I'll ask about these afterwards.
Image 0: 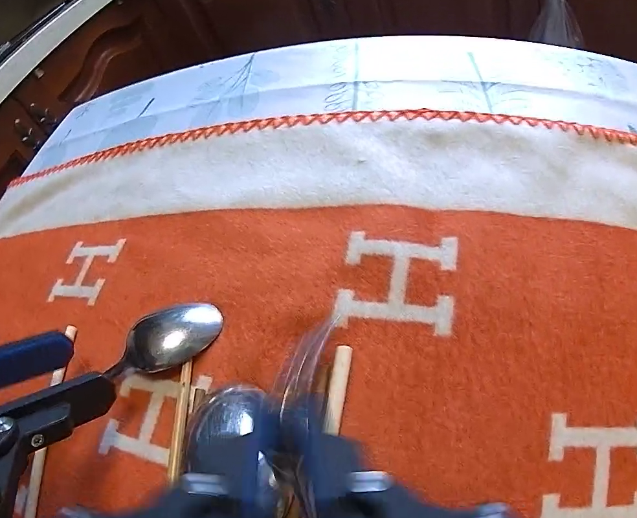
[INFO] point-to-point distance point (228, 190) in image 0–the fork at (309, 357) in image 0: 0.11 m
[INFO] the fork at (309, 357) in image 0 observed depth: 0.14 m
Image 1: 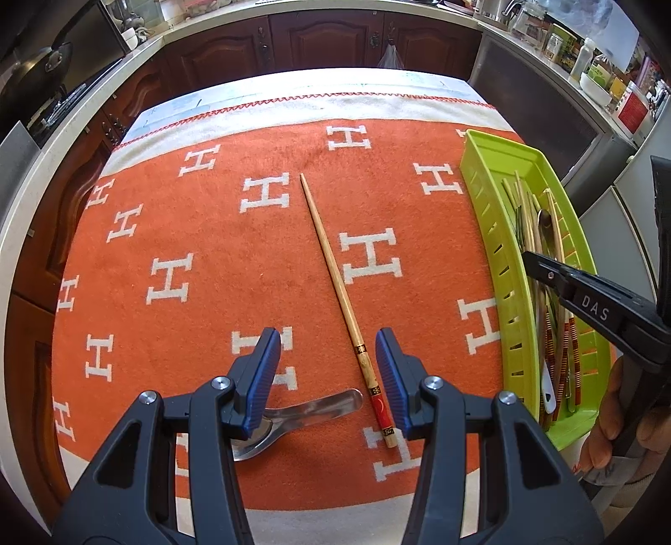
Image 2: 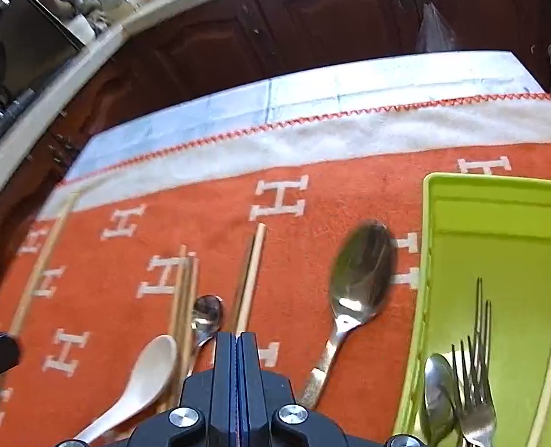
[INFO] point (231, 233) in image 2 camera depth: 0.30 m
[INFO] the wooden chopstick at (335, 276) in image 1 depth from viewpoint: 0.19 m
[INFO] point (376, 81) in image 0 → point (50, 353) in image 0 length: 0.24 m
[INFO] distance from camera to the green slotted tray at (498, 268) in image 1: 0.18 m
